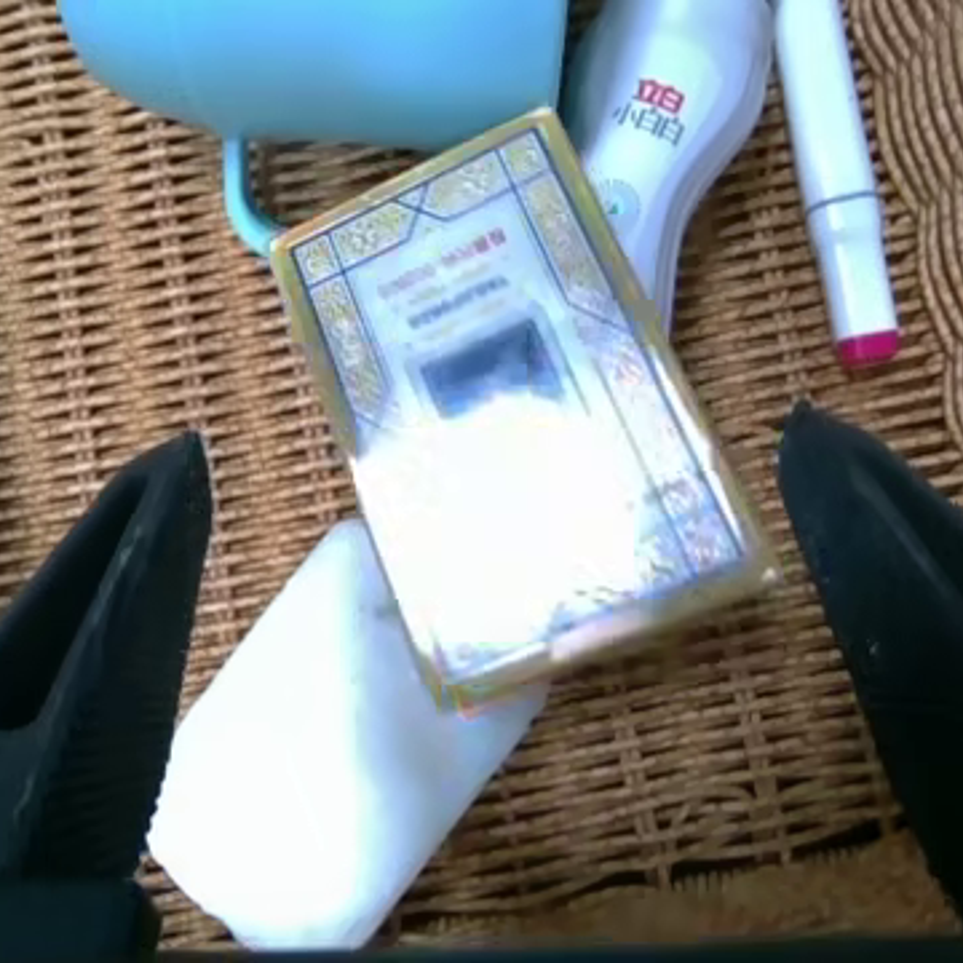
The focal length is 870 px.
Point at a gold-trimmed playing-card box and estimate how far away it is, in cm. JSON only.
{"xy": [552, 496], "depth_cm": 14.1}
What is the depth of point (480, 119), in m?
0.160
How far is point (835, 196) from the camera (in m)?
0.191
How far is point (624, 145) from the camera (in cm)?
16.7
